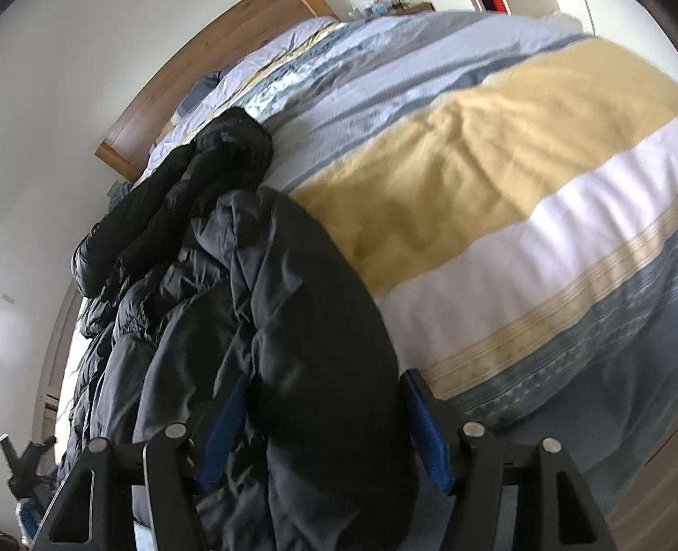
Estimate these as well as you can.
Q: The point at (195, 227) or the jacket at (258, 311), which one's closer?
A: jacket at (258, 311)
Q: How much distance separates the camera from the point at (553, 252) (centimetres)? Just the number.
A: 13.2
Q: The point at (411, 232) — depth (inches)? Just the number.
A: 7.6
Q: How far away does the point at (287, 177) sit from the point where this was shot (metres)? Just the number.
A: 0.315
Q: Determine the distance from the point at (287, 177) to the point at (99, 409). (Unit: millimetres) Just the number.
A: 310
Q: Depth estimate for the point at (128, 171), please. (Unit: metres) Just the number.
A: 1.612
